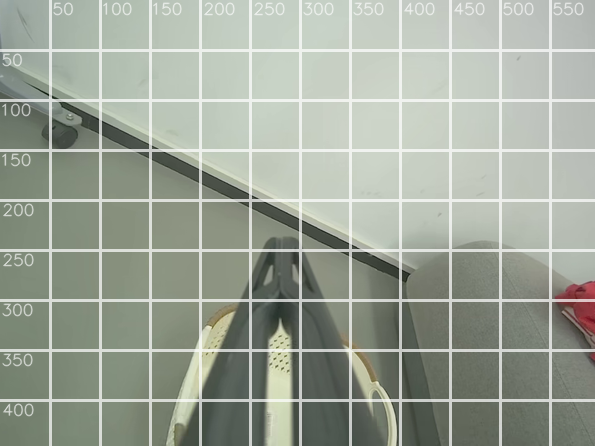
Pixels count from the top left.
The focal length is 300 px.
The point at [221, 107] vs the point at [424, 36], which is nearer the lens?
the point at [424, 36]
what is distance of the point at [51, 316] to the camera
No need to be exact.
0.42 m
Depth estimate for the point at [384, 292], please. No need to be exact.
0.88 m
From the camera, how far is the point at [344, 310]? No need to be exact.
0.75 m
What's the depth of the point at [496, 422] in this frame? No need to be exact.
0.46 m
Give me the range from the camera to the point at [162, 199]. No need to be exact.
0.68 m
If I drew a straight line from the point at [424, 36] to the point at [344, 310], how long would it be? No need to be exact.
0.59 m
